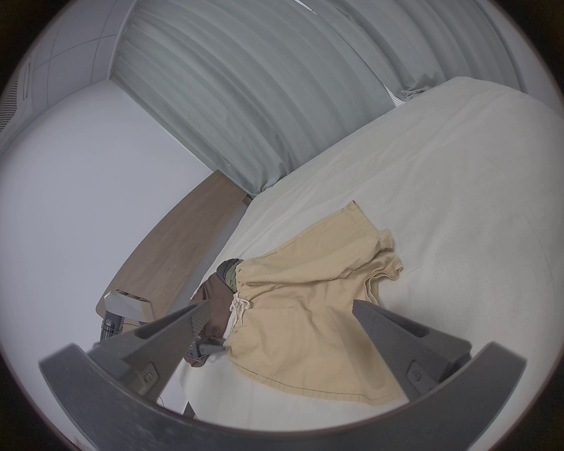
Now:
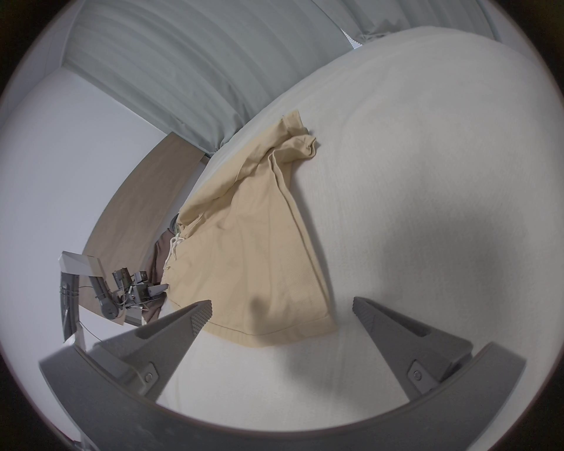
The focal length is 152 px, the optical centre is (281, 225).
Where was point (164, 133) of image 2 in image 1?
[210, 169]
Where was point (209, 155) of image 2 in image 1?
[251, 196]
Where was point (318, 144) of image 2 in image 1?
[402, 268]
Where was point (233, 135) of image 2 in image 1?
[276, 181]
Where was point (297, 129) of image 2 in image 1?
[388, 250]
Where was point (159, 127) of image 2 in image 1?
[205, 163]
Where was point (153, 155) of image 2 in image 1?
[199, 191]
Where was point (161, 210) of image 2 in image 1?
[202, 246]
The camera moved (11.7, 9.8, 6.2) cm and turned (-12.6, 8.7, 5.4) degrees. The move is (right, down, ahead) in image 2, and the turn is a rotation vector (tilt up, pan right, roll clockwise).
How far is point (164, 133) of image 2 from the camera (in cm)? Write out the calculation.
Same point in image 1: (210, 169)
Lens distortion: too large to triangulate
Depth by eye ~ 107.4 cm
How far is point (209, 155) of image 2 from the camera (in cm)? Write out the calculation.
Same point in image 1: (251, 196)
Lens distortion: too large to triangulate
Depth by eye ~ 130.9 cm
